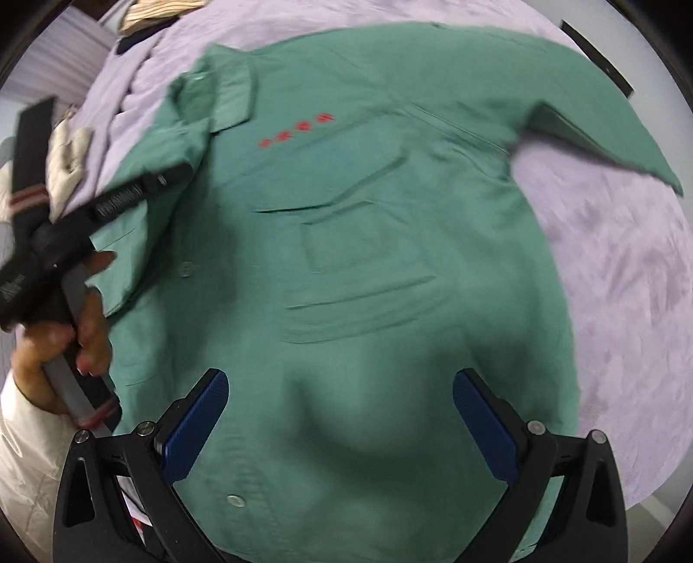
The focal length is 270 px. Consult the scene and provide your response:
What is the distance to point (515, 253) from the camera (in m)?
0.149

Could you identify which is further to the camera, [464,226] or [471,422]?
[464,226]

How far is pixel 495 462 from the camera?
65 mm

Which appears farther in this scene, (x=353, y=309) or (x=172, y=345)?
(x=172, y=345)

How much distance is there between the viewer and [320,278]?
0.183 m

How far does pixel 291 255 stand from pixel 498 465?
176 mm

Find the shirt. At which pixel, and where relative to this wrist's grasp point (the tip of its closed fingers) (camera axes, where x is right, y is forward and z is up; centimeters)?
(368,259), offset (1.8, 4.9, 6.0)

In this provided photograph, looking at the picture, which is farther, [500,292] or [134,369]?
[134,369]

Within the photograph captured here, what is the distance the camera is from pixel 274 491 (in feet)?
0.530

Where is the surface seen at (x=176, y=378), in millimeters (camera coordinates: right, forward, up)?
(-153, 205, -78)

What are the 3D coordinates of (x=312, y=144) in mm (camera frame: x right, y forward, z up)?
(-23, 192, 123)

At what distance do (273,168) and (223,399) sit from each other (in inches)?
6.99

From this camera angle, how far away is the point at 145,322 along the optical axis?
230 millimetres

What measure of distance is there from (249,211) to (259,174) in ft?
0.114

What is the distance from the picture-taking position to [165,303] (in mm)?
222

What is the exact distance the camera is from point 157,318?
0.223 metres

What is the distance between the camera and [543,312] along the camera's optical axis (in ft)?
0.449

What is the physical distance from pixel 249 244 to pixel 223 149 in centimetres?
11.5
